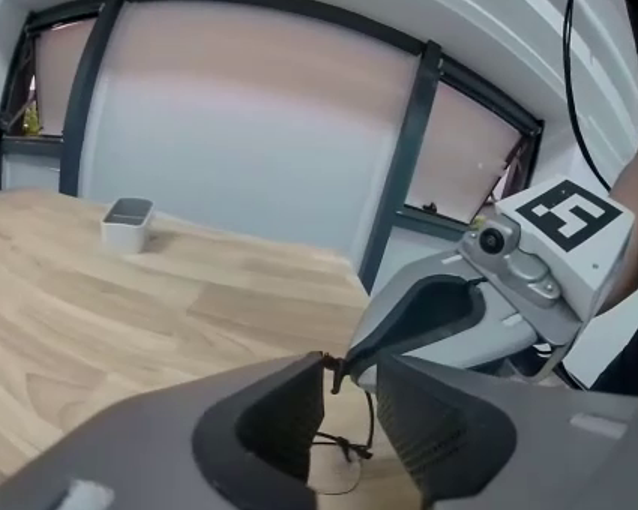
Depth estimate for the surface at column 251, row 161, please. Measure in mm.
1019

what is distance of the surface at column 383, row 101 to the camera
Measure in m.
0.964

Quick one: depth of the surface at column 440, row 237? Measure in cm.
116.7

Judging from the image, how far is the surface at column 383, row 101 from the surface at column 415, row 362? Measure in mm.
1227

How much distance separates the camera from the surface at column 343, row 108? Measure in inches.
38.1

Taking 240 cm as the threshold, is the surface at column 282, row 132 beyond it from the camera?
No.

